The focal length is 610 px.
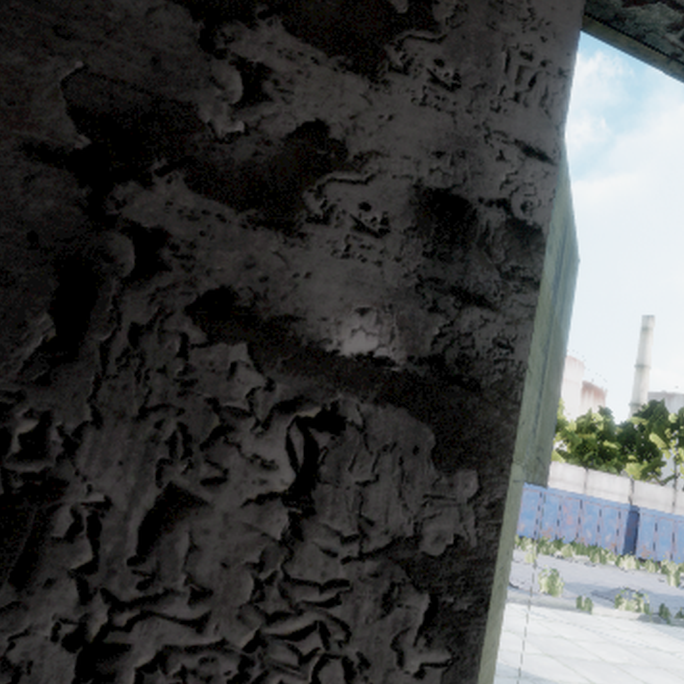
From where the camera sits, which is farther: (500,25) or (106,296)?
(500,25)

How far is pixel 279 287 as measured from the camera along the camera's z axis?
5.20ft

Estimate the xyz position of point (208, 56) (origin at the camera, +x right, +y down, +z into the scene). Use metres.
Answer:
(-0.34, -0.74, 1.59)

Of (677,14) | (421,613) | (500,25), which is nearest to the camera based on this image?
(421,613)

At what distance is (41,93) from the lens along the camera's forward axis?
1.48 meters

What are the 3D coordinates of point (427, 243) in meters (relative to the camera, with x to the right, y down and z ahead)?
(0.25, -0.28, 1.71)

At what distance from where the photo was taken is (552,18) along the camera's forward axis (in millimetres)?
1916

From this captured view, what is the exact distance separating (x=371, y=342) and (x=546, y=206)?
0.72m

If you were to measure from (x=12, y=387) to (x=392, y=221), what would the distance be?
0.99 metres

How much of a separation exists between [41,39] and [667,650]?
12.4 meters

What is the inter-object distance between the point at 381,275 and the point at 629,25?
5.27ft

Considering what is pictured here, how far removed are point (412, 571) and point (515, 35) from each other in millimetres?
1634

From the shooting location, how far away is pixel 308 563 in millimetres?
1542

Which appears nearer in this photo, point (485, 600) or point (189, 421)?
point (189, 421)

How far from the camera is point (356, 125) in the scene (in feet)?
5.54

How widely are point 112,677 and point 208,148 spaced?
1222 mm

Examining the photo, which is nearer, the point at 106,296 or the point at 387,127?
the point at 106,296

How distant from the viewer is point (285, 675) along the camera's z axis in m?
1.51

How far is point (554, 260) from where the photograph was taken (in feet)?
10.8

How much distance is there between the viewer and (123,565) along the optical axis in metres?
1.44

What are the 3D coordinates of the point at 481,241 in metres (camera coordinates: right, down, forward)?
(0.41, -0.30, 1.76)

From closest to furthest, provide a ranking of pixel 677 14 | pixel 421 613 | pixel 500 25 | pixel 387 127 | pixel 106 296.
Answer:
pixel 106 296
pixel 421 613
pixel 387 127
pixel 500 25
pixel 677 14

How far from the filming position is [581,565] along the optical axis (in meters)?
20.4
